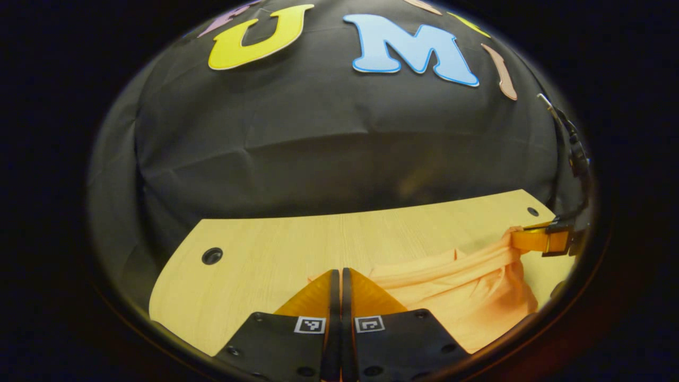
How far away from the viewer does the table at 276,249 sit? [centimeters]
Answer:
That's 28.1 centimeters.
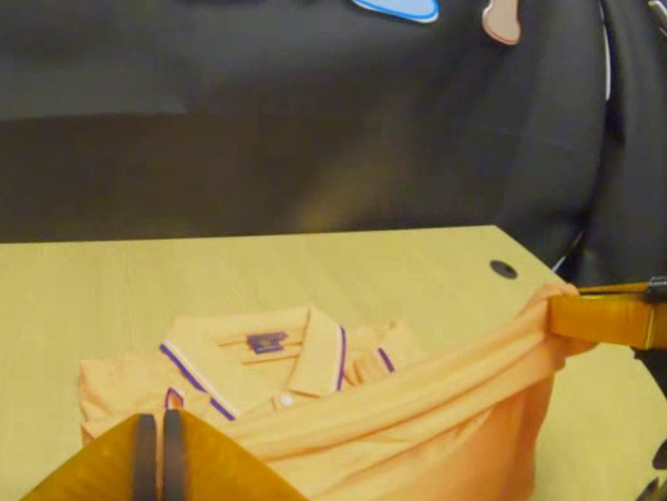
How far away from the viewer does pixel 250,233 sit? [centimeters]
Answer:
That's 56.8 centimeters.
